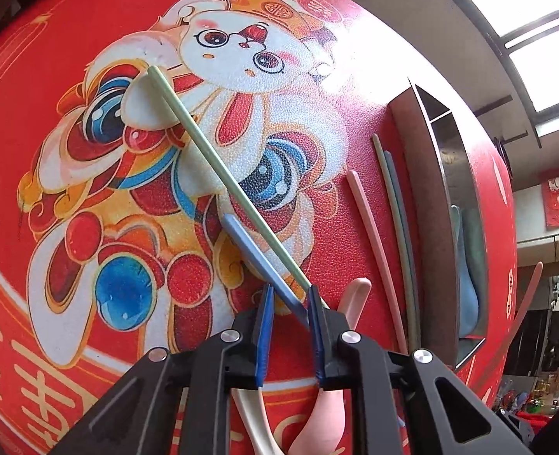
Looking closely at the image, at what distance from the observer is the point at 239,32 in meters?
0.16

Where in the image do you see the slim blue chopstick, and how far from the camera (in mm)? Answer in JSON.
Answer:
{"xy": [260, 261], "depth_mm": 124}

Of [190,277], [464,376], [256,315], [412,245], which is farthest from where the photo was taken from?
[464,376]

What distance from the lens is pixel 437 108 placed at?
0.21m

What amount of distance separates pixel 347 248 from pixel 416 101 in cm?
16.0

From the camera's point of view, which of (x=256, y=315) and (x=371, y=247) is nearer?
(x=256, y=315)

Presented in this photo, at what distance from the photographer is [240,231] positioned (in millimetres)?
124

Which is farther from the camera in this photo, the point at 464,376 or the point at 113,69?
the point at 464,376

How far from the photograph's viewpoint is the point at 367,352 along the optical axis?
68mm

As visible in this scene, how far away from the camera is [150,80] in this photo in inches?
4.78

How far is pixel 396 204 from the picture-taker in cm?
17.9

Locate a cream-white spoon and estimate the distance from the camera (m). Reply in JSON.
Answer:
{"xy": [260, 429], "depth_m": 0.105}

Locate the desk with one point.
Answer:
[49, 68]

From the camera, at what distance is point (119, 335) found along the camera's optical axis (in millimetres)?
94

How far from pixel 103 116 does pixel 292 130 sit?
0.13 metres

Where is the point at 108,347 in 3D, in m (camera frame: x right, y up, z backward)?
(-0.091, -0.062, -0.090)

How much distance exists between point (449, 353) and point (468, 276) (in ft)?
0.32

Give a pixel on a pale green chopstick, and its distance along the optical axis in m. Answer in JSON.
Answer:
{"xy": [221, 169], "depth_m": 0.125}

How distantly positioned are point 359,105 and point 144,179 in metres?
0.19

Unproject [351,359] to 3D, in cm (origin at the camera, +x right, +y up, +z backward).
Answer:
(2.4, -4.5, -7.0)

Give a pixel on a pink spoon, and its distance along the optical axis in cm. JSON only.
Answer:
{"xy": [326, 411], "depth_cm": 11.9}

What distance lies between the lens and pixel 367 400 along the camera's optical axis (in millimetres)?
47
